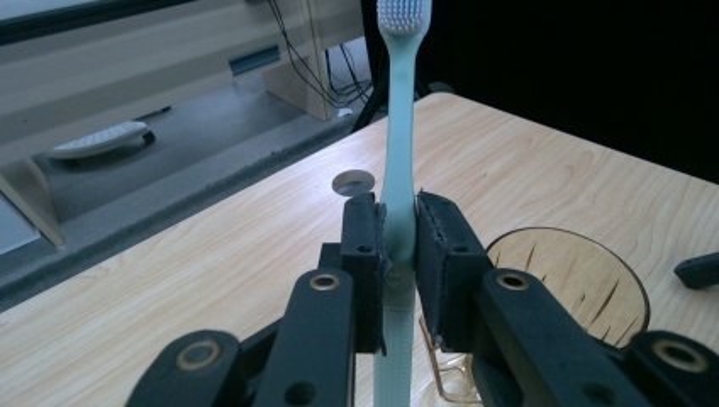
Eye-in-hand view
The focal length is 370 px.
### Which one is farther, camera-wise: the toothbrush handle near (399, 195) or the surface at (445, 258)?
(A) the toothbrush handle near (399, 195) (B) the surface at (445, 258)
A

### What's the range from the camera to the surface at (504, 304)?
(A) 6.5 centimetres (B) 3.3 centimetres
A

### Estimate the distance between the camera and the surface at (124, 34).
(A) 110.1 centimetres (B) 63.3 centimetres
A

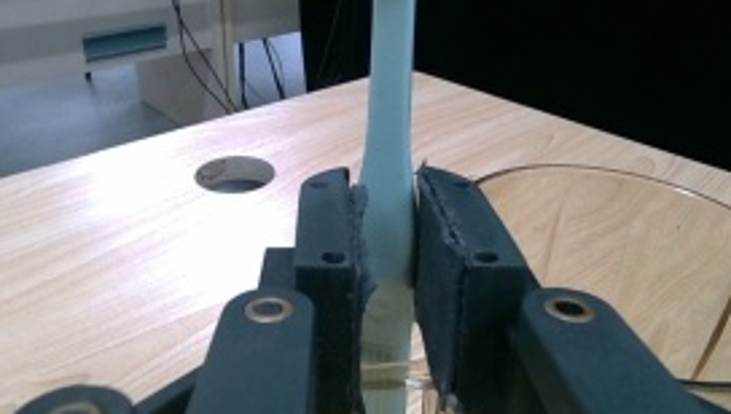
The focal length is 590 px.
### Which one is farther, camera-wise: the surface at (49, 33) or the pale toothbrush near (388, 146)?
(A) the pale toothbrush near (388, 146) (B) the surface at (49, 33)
B

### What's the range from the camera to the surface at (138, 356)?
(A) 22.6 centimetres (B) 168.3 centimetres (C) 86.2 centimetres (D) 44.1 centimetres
A

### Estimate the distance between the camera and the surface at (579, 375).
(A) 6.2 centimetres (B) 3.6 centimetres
A

